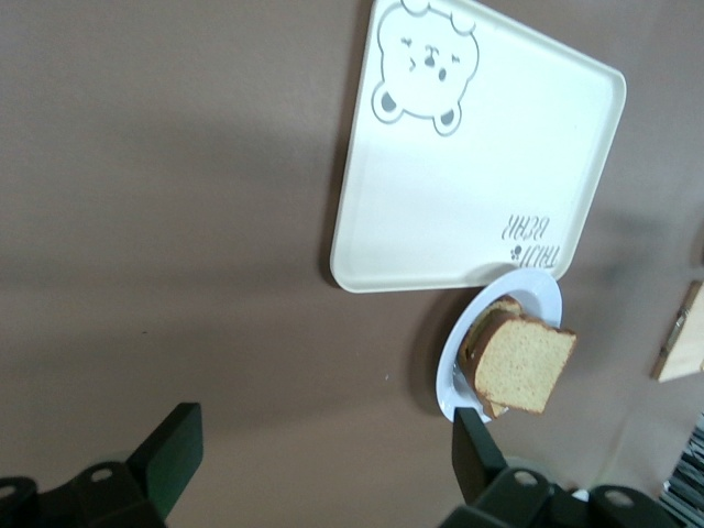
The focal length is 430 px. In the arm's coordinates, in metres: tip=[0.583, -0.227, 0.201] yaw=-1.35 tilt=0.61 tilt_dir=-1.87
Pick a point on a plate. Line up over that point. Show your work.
Plate: at (534, 288)
Where the gripper would land: (203, 267)
Error right in the image ≈ 0.379 m
Error up in the image ≈ -0.101 m
Image right, in the arm's axes = (cos(yaw), sin(yaw)) = (cos(-1.35), sin(-1.35)) = (0.219, -0.976)
Image up, in the arm's axes = (-sin(yaw), cos(yaw)) = (0.976, 0.219)
Move = error right × image right + error up × image up = 0.379 × (0.219, -0.976) + (-0.101) × (0.976, 0.219) = (-0.016, -0.392) m
New position = tip + move = (0.583, -0.227) + (-0.016, -0.392) = (0.567, -0.619) m
Length of the move = √((-0.016)² + (-0.392)²) = 0.392 m
Already lined up (within 0.02 m)? 0.392 ≥ 0.02, so no
